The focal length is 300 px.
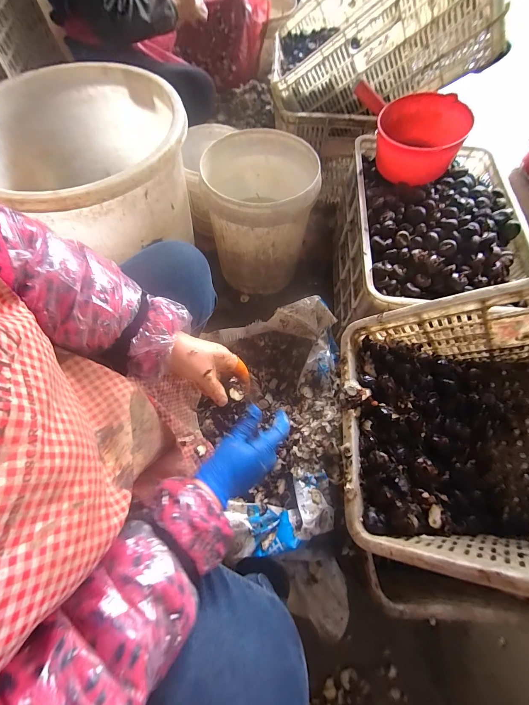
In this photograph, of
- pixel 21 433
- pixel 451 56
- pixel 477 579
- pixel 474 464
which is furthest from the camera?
pixel 451 56

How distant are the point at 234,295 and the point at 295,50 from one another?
89.2cm

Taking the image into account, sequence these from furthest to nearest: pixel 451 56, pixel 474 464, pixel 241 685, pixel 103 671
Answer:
pixel 451 56, pixel 474 464, pixel 241 685, pixel 103 671

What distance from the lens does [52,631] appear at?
21.5 centimetres

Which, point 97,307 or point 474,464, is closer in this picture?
point 97,307

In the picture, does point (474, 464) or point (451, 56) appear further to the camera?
point (451, 56)

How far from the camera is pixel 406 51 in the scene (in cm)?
82.5

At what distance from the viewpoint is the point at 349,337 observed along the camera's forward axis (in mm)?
551

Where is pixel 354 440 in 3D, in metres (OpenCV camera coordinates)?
(0.144, 0.143, 0.482)

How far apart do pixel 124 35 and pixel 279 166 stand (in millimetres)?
634

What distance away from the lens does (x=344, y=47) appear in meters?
0.81

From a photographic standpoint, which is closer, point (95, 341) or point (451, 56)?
point (95, 341)

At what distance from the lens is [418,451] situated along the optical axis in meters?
0.51

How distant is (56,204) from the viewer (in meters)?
0.49

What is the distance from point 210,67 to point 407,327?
1285 mm

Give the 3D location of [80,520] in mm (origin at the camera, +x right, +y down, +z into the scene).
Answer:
(-129, 118, 205)

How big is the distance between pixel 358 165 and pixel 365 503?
823mm

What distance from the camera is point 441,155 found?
0.69m

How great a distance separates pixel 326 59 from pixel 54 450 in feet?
3.74

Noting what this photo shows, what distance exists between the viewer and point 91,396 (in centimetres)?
32.5

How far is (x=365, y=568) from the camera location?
0.46 m

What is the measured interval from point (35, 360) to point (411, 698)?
0.93 m

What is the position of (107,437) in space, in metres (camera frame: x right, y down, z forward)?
(-0.165, 0.089, 0.306)
